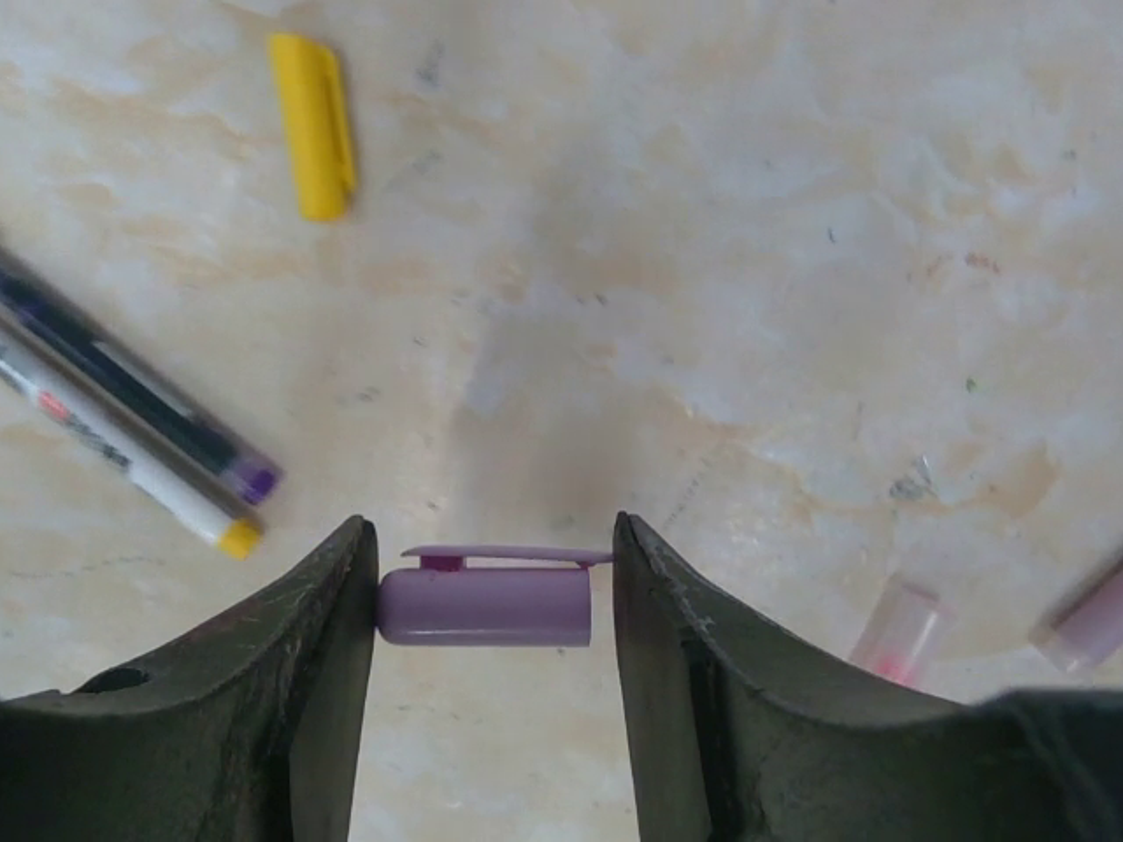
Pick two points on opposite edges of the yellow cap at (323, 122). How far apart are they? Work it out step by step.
Real size ≈ 1.5 cm
Edge pixels: (284, 130), (346, 118)
Size in the image = √((346 - 284)² + (130 - 118)²) = 63 px
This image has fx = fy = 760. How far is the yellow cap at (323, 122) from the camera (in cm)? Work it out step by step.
Distance = focal length · real size / size in the image = 760 · 1.5 / 63 = 18.1 cm
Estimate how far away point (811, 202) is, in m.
0.177
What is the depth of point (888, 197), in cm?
17.5
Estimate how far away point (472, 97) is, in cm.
17.9
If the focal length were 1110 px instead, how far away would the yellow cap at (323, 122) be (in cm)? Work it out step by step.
Distance = focal length · real size / size in the image = 1110 · 1.5 / 63 = 26.4 cm
